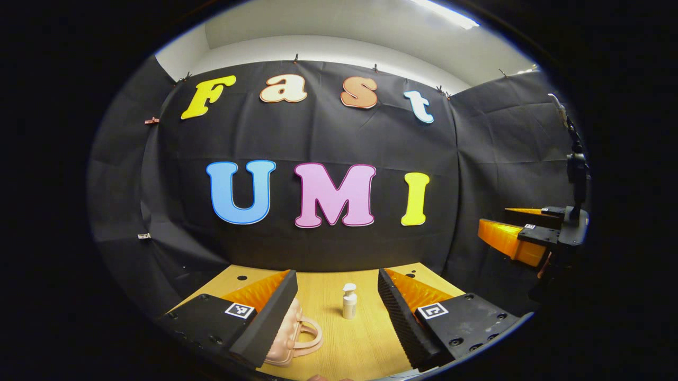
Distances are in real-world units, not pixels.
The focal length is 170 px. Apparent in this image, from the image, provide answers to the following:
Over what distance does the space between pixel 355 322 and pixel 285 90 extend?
1.210 meters

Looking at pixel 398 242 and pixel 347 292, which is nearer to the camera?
pixel 347 292

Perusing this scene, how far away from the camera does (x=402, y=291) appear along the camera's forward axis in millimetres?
95

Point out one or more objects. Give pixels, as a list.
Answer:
- counter (365, 344)

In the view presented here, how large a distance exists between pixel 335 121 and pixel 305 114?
0.150 m

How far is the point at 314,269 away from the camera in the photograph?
82.3 centimetres

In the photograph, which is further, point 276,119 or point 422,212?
point 422,212

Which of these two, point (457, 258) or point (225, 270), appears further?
point (457, 258)

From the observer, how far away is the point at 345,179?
75.8 cm

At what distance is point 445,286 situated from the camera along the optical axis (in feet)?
1.978

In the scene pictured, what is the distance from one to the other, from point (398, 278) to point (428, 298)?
0.040m

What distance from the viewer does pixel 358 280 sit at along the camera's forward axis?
0.773m

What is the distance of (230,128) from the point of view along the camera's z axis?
65.9cm

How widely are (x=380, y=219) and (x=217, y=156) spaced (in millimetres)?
876

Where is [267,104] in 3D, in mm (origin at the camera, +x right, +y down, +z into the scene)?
(-376, -511, 691)

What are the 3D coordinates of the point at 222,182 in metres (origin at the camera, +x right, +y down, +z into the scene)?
(-0.557, -0.063, 0.655)

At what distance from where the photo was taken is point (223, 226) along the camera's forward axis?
2.249ft

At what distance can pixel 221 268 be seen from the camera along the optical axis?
756 mm
